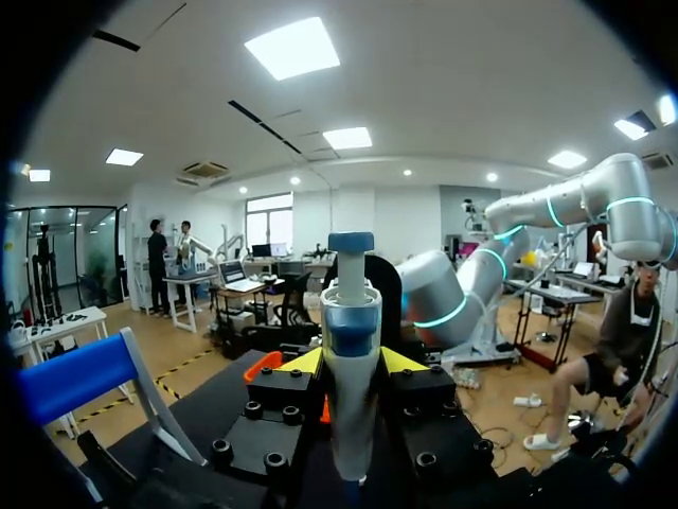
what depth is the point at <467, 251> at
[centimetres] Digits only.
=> 467
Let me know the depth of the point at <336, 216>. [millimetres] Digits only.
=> 5311
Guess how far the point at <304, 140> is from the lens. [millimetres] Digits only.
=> 2837
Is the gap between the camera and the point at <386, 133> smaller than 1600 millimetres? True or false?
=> false
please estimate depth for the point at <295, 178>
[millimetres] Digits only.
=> 4365
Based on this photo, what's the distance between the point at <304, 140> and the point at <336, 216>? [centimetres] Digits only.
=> 257
